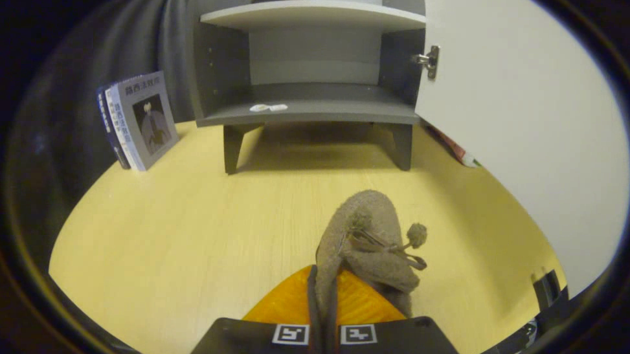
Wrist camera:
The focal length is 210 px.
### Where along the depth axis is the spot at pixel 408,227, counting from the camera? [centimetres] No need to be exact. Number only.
27

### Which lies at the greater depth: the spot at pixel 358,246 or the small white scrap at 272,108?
small white scrap at 272,108

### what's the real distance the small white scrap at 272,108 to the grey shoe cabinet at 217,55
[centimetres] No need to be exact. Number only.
16

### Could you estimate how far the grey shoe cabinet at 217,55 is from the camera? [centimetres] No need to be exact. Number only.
28

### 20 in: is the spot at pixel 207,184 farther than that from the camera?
No

